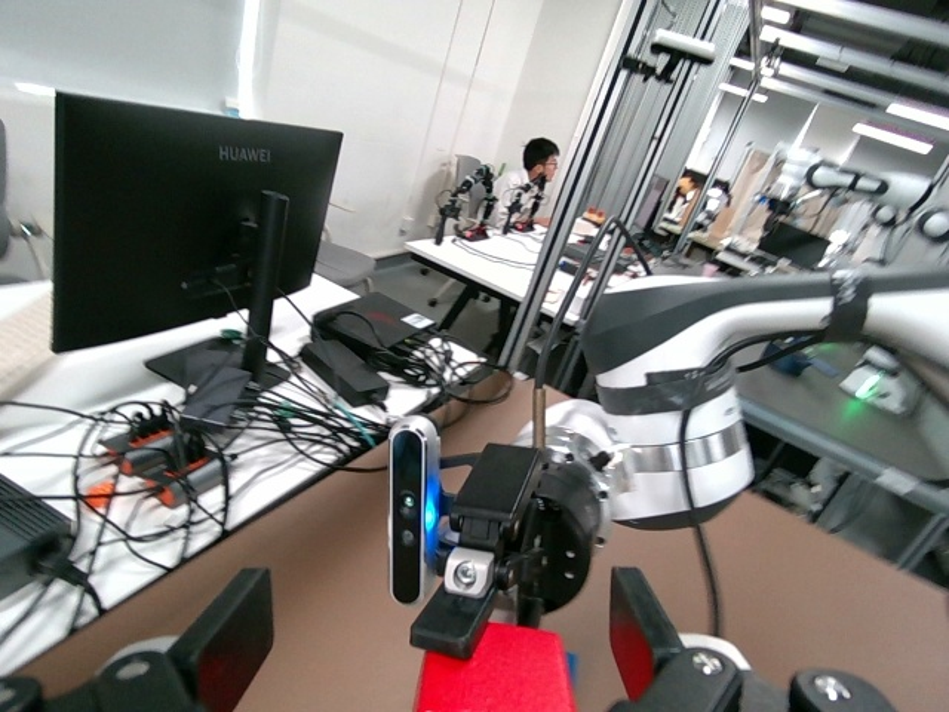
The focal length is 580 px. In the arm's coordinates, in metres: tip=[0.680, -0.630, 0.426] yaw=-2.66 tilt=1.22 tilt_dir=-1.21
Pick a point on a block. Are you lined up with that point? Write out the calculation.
Block: at (494, 671)
Spot straight below the gripper: below the picture
Gap right in the picture ≈ 0.047 m
Gap up in the picture ≈ 0.043 m
Picture right, in the arm's axes = (cos(yaw), sin(yaw)) = (cos(-2.66), sin(-2.66)) = (-0.886, -0.463)
Picture up, in the arm's axes = (-sin(yaw), cos(yaw)) = (0.463, -0.886)
Move = gap right · picture right + gap up · picture up = 0.047 · (-0.886, -0.463) + 0.043 · (0.463, -0.886) = (-0.022, -0.060) m
Target = tip + move = (0.680, -0.630) + (-0.022, -0.060) = (0.658, -0.690) m
Distance to move = √((-0.022)² + (-0.060)²) = 0.064 m
Lined up (within 0.02 m)? 0.064 ≥ 0.02, so no
